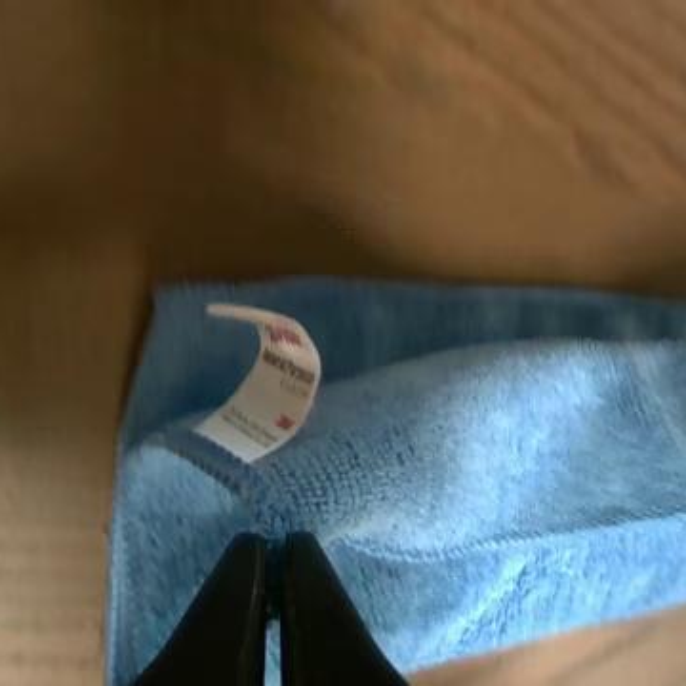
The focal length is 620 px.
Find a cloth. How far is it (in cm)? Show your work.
Position in the image: (576, 458)
Opposite edges: (480, 287), (496, 647)
Size in the image = sqrt((496 - 480)**2 + (647 - 287)**2) = 360 px
Real size ~ 12.8 cm
Depth = focal length * real size / size in the image = 620 * 12.8 / 360 = 22.0 cm
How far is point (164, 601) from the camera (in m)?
0.16
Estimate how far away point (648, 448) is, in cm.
21.6
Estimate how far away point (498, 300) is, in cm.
20.4
